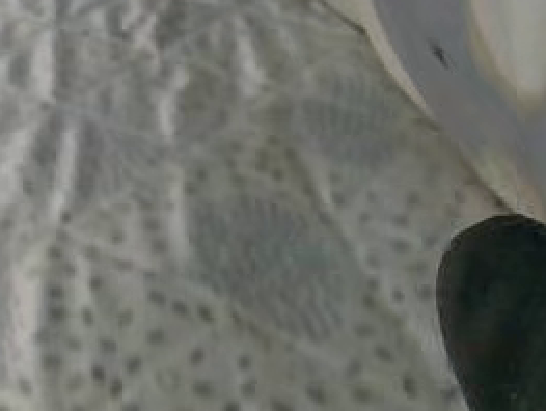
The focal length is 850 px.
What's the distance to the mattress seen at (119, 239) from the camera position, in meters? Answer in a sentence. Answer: In camera coordinates, the mattress seen at (119, 239) has a depth of 0.410 m.
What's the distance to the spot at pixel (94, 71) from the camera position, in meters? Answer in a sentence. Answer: In camera coordinates, the spot at pixel (94, 71) has a depth of 0.562 m.
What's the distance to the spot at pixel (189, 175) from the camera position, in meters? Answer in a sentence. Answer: In camera coordinates, the spot at pixel (189, 175) has a depth of 0.457 m.
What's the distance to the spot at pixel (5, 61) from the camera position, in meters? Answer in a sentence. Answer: In camera coordinates, the spot at pixel (5, 61) has a depth of 0.577 m.
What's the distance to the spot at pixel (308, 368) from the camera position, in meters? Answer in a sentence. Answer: In camera coordinates, the spot at pixel (308, 368) has a depth of 0.344 m.
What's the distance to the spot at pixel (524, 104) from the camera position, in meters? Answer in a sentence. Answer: In camera coordinates, the spot at pixel (524, 104) has a depth of 0.364 m.
